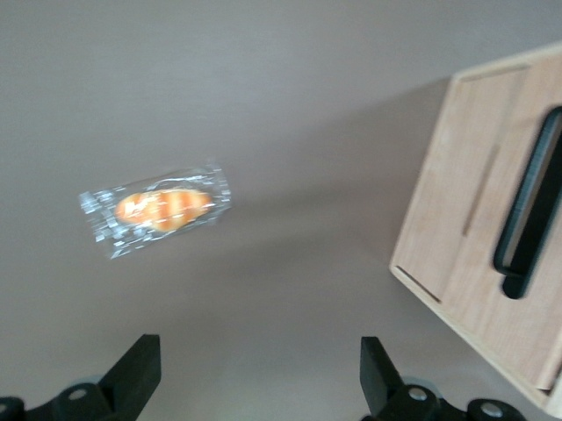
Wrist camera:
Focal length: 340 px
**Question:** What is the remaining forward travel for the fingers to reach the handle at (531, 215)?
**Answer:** approx. 16.3 cm

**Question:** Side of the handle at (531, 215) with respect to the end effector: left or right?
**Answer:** right

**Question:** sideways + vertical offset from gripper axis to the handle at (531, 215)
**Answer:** right by 24.9 cm, up by 2.6 cm

